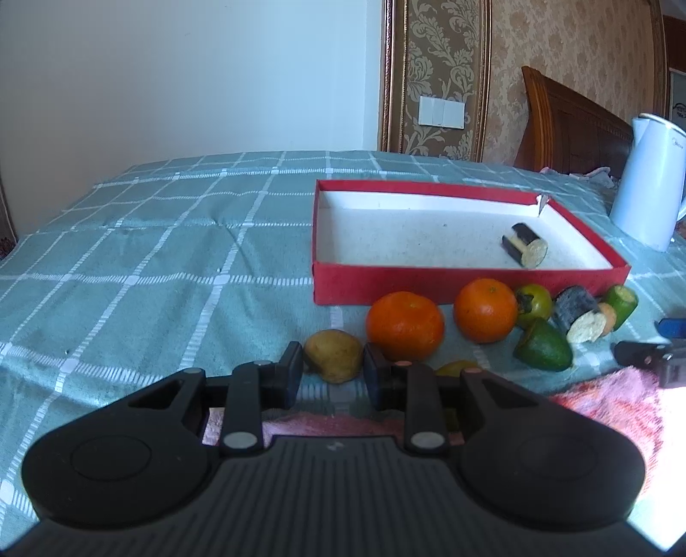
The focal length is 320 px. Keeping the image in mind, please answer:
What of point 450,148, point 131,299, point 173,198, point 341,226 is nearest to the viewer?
point 131,299

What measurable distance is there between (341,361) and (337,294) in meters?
0.075

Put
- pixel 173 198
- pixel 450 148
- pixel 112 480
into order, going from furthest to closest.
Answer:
pixel 450 148
pixel 173 198
pixel 112 480

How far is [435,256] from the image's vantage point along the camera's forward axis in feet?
0.919

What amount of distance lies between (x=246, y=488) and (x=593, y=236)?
401 millimetres

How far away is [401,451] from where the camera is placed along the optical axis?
58 mm

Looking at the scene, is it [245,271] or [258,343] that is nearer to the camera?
[258,343]

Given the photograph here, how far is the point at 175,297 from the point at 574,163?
4.989 ft

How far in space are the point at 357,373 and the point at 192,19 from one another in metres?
0.934

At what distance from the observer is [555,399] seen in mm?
129

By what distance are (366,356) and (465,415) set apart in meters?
0.062

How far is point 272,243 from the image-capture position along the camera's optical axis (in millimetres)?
297

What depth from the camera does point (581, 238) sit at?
0.298 meters

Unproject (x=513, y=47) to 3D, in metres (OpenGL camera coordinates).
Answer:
(0.673, 0.840, -0.836)

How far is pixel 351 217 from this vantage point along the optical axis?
0.345m

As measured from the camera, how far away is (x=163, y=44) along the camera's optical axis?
606mm

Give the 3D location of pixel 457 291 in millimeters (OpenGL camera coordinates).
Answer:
(86, -14, -212)

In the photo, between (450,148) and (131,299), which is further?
(450,148)

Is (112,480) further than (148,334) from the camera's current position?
No

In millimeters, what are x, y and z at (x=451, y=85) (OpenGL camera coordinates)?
(360, 571, -816)

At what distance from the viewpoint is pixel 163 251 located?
0.924ft

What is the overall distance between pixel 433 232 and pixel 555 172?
1.046 metres

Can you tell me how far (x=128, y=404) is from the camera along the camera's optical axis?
67 millimetres
